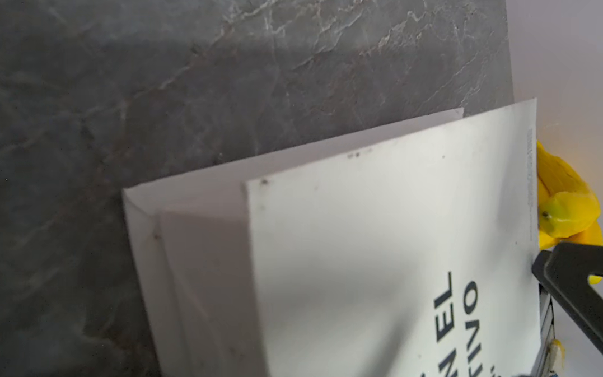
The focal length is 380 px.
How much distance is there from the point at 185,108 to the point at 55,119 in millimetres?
30

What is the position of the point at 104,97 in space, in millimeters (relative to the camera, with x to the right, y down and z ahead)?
(-45, -20, 92)

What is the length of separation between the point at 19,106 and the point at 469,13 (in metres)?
0.267

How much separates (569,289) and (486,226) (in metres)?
0.037

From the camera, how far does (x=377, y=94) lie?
0.173m

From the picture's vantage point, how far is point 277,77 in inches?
5.09

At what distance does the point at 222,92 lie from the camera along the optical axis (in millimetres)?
114

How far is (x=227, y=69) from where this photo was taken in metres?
0.115

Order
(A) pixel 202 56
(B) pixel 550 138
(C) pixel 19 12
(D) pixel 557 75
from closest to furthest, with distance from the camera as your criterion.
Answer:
(C) pixel 19 12
(A) pixel 202 56
(D) pixel 557 75
(B) pixel 550 138

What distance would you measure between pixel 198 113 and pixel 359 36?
0.287 feet

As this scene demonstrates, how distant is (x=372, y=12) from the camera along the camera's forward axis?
0.170 m

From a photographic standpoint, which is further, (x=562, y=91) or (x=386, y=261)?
(x=562, y=91)

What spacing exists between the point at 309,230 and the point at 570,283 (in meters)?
0.124

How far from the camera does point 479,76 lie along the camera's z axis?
0.896 feet

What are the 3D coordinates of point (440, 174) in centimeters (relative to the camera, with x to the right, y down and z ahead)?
(4.4, -0.4, 11.5)

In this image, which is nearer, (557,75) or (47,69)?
(47,69)

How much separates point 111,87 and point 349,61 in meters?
0.096

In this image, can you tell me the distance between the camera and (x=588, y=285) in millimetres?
134

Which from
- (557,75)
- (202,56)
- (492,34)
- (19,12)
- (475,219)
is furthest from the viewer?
(557,75)

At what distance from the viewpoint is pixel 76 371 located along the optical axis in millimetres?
87

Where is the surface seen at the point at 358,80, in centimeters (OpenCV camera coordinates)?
(2.5, -4.4, 16.2)

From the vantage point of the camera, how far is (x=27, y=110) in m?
0.082
